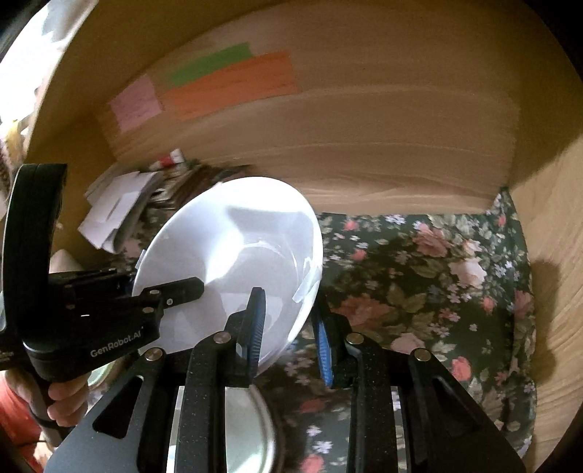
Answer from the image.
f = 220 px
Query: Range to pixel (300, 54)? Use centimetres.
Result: 20.2 cm
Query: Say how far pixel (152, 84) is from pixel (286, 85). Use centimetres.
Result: 23.9 cm
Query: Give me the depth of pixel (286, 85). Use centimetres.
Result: 23.9 cm
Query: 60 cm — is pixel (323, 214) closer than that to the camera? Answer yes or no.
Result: Yes
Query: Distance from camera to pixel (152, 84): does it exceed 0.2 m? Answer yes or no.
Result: Yes
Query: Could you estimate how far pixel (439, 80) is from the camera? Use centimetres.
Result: 16.7 cm
